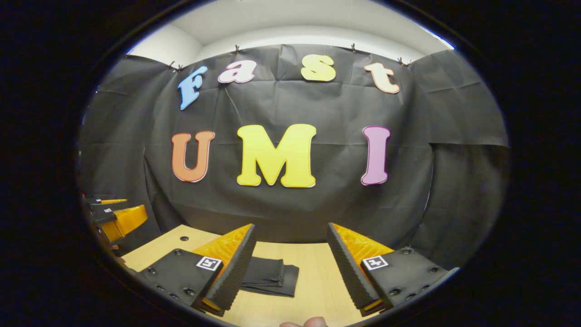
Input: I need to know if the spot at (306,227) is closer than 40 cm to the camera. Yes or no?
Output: no
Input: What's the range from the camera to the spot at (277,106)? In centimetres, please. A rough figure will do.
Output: roughly 63 cm
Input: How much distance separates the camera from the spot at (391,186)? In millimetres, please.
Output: roughly 611 mm
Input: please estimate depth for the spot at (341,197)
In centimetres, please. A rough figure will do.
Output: roughly 61 cm
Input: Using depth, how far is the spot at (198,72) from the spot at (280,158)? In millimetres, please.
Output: roughly 843 mm
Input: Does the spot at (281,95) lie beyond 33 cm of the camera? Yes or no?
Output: yes
